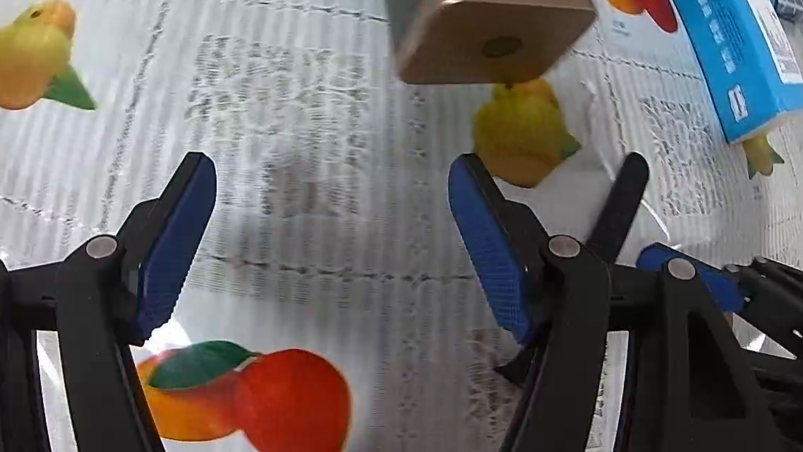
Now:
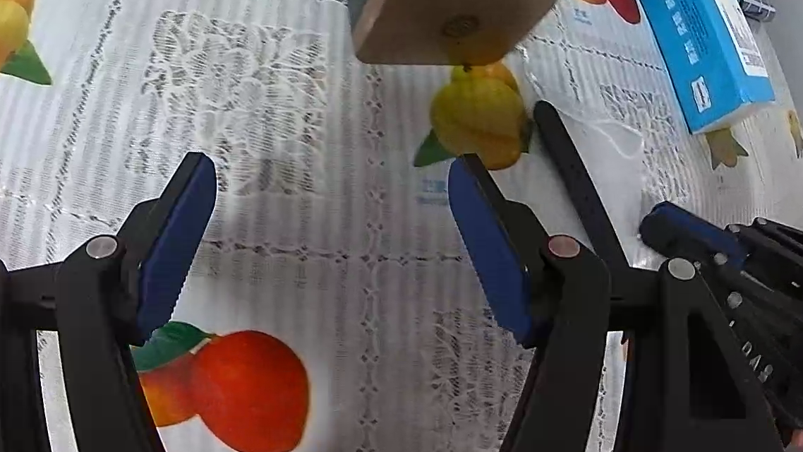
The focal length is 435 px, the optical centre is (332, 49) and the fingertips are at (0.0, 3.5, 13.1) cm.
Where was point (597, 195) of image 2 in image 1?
[634, 209]
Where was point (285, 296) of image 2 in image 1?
[328, 316]
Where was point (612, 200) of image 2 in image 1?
[650, 214]
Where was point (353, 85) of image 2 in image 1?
[396, 106]
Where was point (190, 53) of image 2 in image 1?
[234, 77]
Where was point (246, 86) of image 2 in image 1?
[290, 109]
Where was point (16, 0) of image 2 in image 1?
[56, 24]
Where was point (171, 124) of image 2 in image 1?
[217, 148]
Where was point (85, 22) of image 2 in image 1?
[127, 46]
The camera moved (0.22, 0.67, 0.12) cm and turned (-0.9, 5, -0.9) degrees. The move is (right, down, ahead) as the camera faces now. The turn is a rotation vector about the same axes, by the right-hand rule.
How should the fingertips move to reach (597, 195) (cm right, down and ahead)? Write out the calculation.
Match in image 1: (634, 209)
Lens distortion: too large to triangulate
Estimated depth ≈ 17.7 cm
Right of the camera ≈ 13.1 cm
Down from the camera ≈ 7.2 cm
Offset = (right, down, depth) - fingertips = (13.1, 7.2, 17.7) - (0.0, 3.5, 13.1) = (13.1, 3.7, 4.6) cm
Would closing now pinch that exact spot? no
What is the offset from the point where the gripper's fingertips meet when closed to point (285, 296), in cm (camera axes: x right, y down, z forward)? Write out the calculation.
Match in image 1: (328, 316)
Lens distortion: too large to triangulate
Estimated depth ≈ 13.9 cm
Right of the camera ≈ -1.7 cm
Down from the camera ≈ 9.0 cm
Offset = (right, down, depth) - fingertips = (-1.7, 9.0, 13.9) - (0.0, 3.5, 13.1) = (-1.7, 5.5, 0.8) cm
Would closing now pinch that exact spot? no
